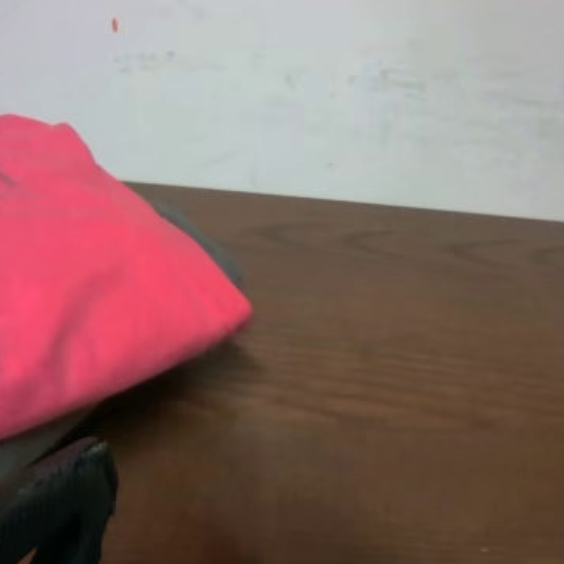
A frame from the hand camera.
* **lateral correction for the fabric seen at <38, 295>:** left
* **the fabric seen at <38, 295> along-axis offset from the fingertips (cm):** 11
